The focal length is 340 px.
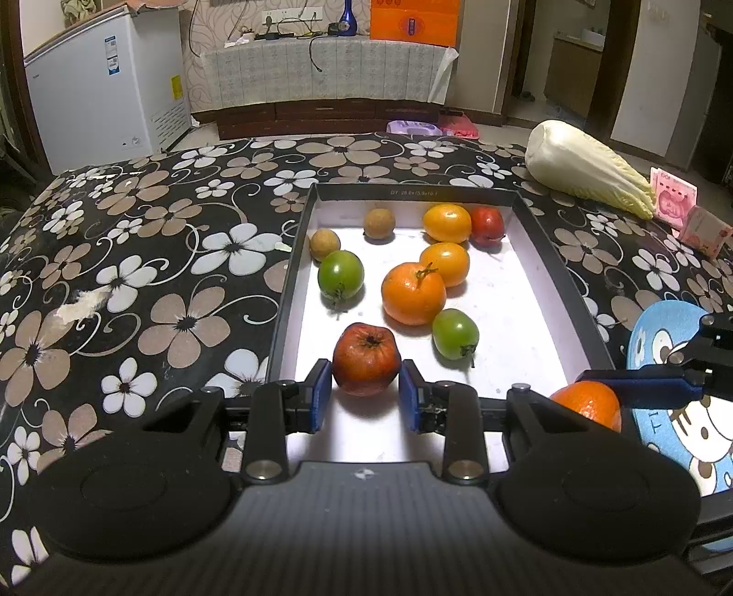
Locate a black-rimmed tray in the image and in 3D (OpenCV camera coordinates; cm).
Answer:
[557, 257], at (13.1, -2.1, 20.8)

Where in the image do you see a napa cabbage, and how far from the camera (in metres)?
[587, 170], 0.322 metres

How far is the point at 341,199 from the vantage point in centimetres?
27.0

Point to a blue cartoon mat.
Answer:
[693,435]

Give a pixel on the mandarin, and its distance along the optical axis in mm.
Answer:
[589,406], 104 mm

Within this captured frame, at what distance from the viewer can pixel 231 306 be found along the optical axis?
22.5 centimetres

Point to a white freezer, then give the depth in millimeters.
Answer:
(106, 87), 1057 millimeters

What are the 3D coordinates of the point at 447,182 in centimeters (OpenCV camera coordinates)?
(9.0, -11.6, 35.9)

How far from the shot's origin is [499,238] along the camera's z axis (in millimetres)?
262

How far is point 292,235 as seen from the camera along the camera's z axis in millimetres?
282

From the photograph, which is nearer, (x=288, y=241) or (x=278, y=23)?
(x=288, y=241)

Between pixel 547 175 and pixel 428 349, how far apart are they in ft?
0.93

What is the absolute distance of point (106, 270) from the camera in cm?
24.5

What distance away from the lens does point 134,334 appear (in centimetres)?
20.2

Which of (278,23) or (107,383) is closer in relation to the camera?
(107,383)

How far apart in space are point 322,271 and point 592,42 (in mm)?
3348

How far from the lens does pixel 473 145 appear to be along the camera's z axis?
454 mm

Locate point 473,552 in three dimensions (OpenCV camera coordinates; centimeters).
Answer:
(1.6, 3.9, 3.8)

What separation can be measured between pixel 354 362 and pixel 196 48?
2.23 m

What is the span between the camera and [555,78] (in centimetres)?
254.2

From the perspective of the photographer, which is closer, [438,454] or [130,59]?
[438,454]

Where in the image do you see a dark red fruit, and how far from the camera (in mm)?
[365, 365], 148 mm

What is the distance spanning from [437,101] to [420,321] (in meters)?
1.64
